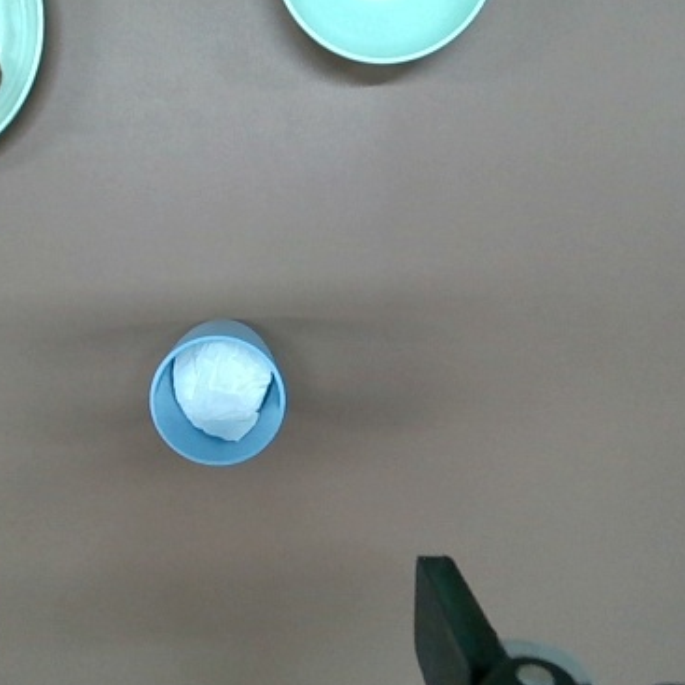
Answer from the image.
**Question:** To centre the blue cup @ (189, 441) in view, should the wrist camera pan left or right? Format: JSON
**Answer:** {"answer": "left"}

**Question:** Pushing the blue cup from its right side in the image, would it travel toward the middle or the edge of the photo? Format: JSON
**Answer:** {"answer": "the edge"}

